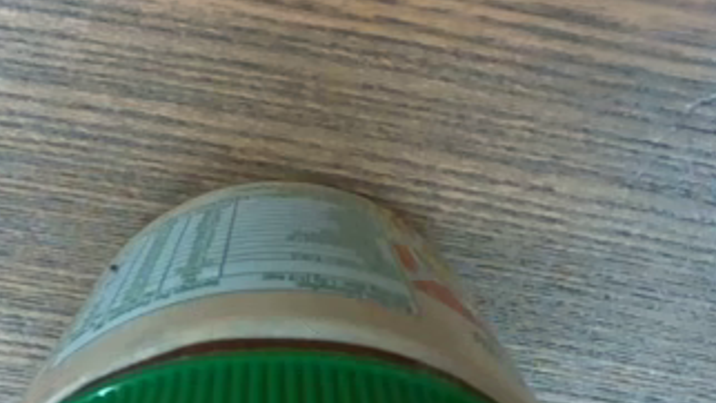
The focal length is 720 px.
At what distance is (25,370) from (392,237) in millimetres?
70

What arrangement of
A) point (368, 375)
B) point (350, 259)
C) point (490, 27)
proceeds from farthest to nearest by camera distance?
point (490, 27)
point (350, 259)
point (368, 375)

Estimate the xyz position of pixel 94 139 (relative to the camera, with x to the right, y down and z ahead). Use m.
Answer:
(-0.043, -0.010, 0.113)

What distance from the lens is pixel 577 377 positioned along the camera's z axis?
13.4 cm

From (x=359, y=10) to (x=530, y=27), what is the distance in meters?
0.027

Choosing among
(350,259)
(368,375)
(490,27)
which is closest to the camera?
(368,375)

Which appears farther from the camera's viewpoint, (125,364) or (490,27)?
(490,27)

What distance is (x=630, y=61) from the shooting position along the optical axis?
0.119 meters

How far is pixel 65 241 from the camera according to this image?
0.117 m

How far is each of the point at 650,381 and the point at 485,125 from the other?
2.27 inches

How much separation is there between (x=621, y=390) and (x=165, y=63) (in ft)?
0.324

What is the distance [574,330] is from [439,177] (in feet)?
0.125

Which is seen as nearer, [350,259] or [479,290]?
[350,259]

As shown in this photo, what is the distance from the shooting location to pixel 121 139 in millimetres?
114

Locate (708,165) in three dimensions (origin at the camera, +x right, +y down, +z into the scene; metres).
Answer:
(0.057, -0.006, 0.125)

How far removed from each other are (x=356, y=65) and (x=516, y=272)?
0.148 feet

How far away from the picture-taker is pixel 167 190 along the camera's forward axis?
0.117 m

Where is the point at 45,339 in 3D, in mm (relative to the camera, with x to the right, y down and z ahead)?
(-55, 24, 122)

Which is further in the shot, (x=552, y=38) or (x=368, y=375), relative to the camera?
(x=552, y=38)

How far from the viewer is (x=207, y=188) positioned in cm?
11.8

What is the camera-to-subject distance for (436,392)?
7.3cm

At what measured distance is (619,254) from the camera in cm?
12.8

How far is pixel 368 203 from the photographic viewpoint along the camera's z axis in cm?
11.9
